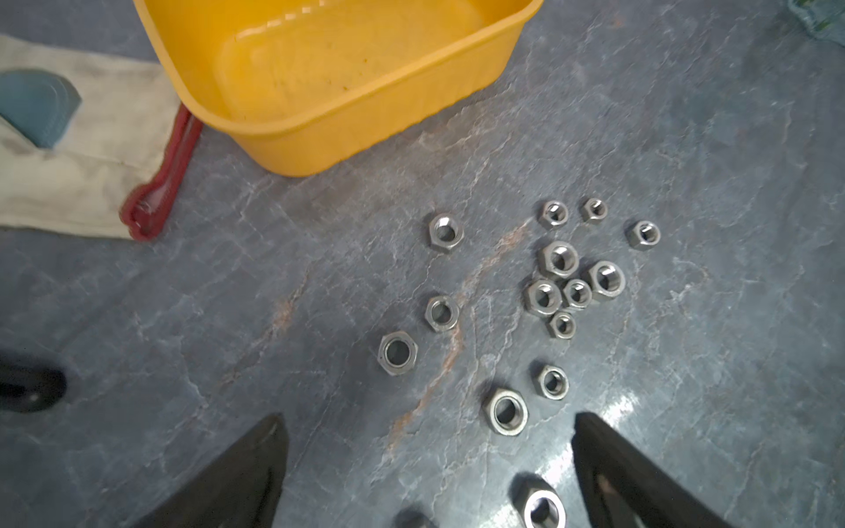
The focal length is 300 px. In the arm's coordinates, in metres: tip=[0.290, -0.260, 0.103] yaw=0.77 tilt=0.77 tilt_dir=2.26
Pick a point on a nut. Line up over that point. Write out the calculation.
Nut: pixel (506, 411)
Spot straight below the gripper: (414, 393)
Error right in the image ≈ 0.058 m
Error up in the image ≈ -0.010 m
Image right, in the arm's axes = (cos(yaw), sin(yaw)) = (cos(0.77), sin(0.77)) = (0.718, 0.696)
Image up, in the arm's axes = (-sin(yaw), cos(yaw)) = (-0.696, 0.718)
Move = error right × image right + error up × image up = 0.058 × (0.718, 0.696) + (-0.010) × (-0.696, 0.718) = (0.049, 0.033) m
Target = tip + move = (0.290, -0.260) + (0.049, 0.033) = (0.339, -0.227) m
Length of the move = √(0.049² + 0.033²) = 0.059 m
Lined up before the move (within 0.02 m)? 0.059 ≥ 0.02, so no
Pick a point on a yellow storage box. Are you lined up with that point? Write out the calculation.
Yellow storage box: pixel (309, 78)
Spot straight below the gripper: (414, 393)
Error right in the image ≈ -0.088 m
Error up in the image ≈ 0.224 m
Image right, in the arm's axes = (cos(yaw), sin(yaw)) = (cos(0.77), sin(0.77)) = (0.718, 0.696)
Image up, in the arm's axes = (-sin(yaw), cos(yaw)) = (-0.696, 0.718)
Move = error right × image right + error up × image up = -0.088 × (0.718, 0.696) + 0.224 × (-0.696, 0.718) = (-0.219, 0.100) m
Target = tip + move = (0.290, -0.260) + (-0.219, 0.100) = (0.071, -0.160) m
Length of the move = √((-0.219)² + 0.100²) = 0.241 m
Lined up (within 0.02 m)? 0.241 ≥ 0.02, so no
